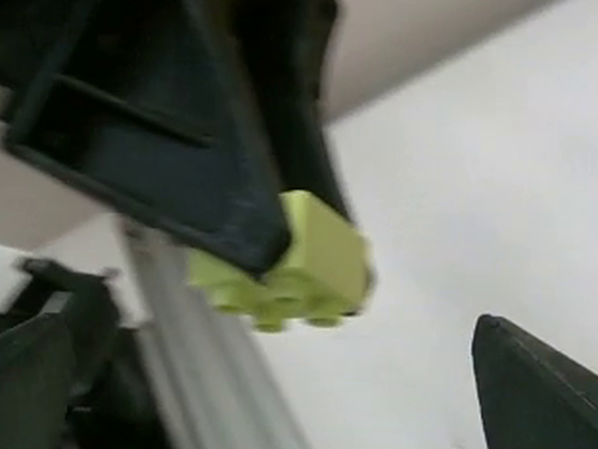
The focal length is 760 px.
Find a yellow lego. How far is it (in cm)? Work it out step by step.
Position in the image: (317, 283)
Opposite edges: (223, 311), (357, 232)
Size in the image = √((357 - 223)² + (311 - 232)²) = 156 px
True size ≈ 3.7 cm
Depth = focal length · true size / size in the image = 760 · 3.7 / 156 = 18.0 cm
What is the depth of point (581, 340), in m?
0.478
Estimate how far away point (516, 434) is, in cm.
11.9
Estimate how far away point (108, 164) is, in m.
0.190
